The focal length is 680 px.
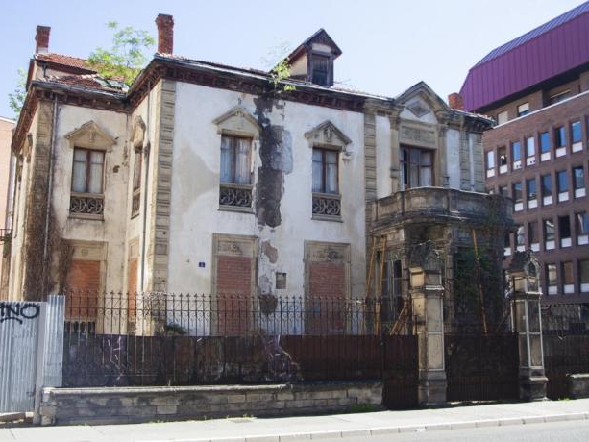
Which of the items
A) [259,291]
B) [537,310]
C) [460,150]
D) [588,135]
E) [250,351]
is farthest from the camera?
[588,135]

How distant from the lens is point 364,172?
2312cm

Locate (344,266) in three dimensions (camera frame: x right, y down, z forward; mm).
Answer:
(1631, 1491, 22189)

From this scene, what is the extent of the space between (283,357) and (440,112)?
13.9 metres

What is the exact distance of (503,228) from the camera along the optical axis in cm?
2187

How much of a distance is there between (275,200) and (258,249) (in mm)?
1692

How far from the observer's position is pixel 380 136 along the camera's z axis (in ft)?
77.9

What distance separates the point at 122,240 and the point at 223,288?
14.2ft

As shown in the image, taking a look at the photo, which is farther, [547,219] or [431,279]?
[547,219]

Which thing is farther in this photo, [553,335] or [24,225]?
[24,225]

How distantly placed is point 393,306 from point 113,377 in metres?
8.94

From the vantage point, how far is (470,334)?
16.0m

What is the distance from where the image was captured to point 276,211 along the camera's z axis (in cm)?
2127

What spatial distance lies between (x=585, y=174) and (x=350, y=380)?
36.0 meters

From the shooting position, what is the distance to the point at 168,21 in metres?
23.3

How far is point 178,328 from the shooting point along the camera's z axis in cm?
1863

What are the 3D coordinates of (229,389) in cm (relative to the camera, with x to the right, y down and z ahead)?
(-127, 327, 1314)

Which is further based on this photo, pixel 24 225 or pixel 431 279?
pixel 24 225

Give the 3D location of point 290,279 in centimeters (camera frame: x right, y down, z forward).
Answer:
(-12, 181, 2116)

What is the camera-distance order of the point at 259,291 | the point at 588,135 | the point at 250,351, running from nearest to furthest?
the point at 250,351
the point at 259,291
the point at 588,135

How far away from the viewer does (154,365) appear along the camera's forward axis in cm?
1311

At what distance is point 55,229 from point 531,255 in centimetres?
1414

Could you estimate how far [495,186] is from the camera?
52.1 m
